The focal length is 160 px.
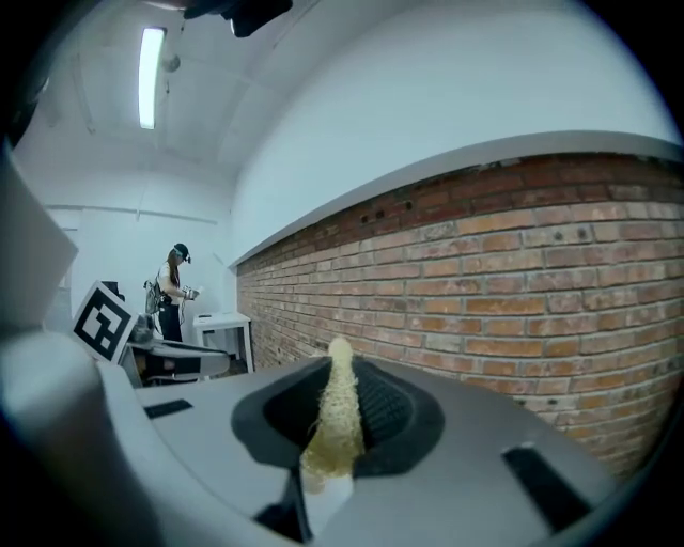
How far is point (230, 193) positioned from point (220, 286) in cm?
151.9

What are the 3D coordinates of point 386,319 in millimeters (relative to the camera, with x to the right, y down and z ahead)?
(160, 156, 571)

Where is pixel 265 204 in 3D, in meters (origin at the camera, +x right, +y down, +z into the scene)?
(-0.574, -0.546, 1.082)

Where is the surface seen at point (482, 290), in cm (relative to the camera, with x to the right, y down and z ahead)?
(39.1, 3.5, 36.9)

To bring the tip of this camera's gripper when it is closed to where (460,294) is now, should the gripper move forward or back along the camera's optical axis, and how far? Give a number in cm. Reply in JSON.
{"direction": "forward", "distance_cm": 30.4}

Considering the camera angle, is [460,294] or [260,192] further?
[260,192]

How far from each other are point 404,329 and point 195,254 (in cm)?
274.4

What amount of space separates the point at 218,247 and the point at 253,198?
132.2 cm

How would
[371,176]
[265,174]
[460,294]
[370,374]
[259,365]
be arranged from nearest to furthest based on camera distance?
[370,374]
[460,294]
[371,176]
[265,174]
[259,365]

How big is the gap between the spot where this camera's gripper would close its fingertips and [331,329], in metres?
0.682

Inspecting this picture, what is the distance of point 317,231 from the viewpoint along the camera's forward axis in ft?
2.821

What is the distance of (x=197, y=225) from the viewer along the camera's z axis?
1865mm

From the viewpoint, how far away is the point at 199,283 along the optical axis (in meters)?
1.877

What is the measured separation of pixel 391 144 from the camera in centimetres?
41.6

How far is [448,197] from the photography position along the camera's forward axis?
0.433 m

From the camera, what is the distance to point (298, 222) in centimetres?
79.7

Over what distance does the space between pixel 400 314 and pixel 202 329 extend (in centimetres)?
173.3

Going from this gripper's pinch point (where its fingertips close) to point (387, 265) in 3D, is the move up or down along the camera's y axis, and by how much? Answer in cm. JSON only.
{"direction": "up", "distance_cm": 9.7}

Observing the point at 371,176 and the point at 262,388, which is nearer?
the point at 262,388

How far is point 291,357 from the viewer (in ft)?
3.316

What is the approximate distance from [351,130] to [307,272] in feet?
2.403

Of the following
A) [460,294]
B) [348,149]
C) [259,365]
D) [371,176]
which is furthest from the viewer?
[259,365]

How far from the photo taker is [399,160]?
0.402 m

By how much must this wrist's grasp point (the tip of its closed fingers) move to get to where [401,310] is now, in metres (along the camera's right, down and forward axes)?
(0.210, 0.060, 0.427)

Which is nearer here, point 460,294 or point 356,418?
point 356,418

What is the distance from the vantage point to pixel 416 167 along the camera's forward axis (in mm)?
389

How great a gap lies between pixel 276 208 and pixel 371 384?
1.085 m
